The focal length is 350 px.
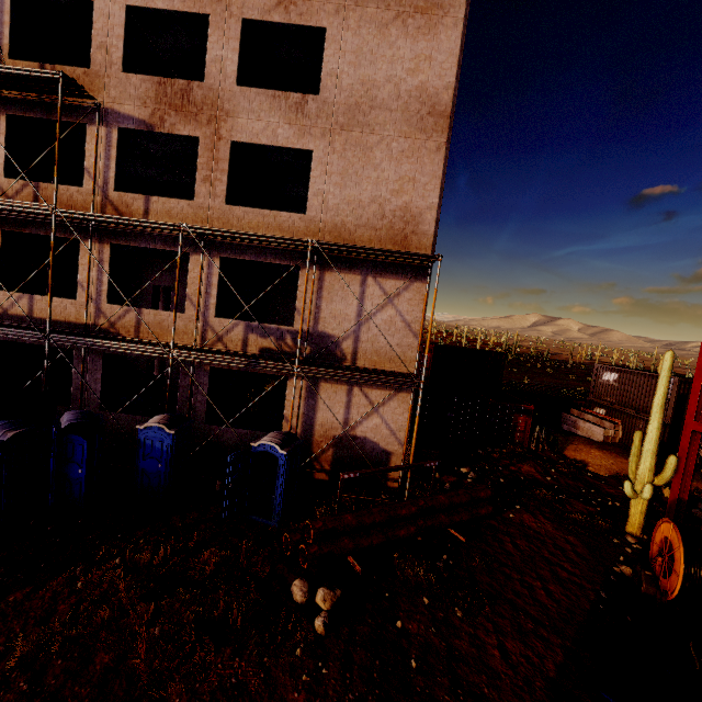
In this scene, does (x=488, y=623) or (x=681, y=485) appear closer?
(x=488, y=623)

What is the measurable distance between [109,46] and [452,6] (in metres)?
11.8

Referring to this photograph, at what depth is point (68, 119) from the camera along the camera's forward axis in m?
12.3

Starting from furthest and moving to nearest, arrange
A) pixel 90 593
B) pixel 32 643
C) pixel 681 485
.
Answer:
pixel 681 485
pixel 90 593
pixel 32 643

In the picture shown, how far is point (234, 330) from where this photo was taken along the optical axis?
1279 centimetres

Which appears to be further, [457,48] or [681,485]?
[681,485]

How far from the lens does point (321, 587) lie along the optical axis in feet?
24.6

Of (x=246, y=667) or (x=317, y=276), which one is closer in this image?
(x=246, y=667)

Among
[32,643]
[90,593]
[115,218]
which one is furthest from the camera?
[115,218]

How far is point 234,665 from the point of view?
5.95 meters

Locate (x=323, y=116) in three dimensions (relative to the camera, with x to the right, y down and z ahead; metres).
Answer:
(-0.97, -8.08, 12.12)

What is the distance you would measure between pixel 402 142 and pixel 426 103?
1.48 meters

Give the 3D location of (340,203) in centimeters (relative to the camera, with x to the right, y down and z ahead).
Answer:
(-37, -518, 1234)

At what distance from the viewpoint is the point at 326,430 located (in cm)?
1302

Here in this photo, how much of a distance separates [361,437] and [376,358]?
299cm

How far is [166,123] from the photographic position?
12258mm

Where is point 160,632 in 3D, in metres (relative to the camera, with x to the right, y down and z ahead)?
(-3.42, 5.06, 6.31)

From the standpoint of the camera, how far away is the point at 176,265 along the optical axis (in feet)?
67.6

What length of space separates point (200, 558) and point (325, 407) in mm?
6030

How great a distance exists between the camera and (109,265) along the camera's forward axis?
501 inches

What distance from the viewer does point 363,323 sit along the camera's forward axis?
12656 mm

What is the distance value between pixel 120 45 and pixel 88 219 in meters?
6.12

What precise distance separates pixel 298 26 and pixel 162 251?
35.6 ft
